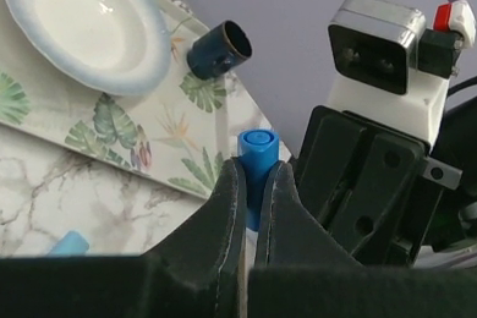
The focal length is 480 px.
With a dark bar growing down from the image's top, would the dark cup stay uncovered longer than the blue cap seen at column 258, row 144?
no
Someone ordered these by distance from the lens, farthest first: the blue cap seen at column 258, row 144, then the dark cup. Is that wrong or correct?
wrong
Would the horizontal pixel coordinate of the centre be smaller than that of the white plate seen at column 81, row 9?
no
Were both items moved onto the same ray from the camera without changing their distances, which would be the occluded one, the blue cap seen at column 258, row 144 or the dark cup?
the dark cup
